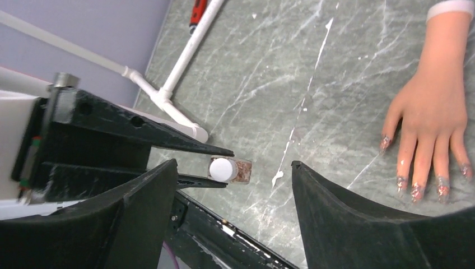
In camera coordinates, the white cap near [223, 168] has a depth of 166 mm.
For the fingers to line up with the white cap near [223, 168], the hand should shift 7 mm left.
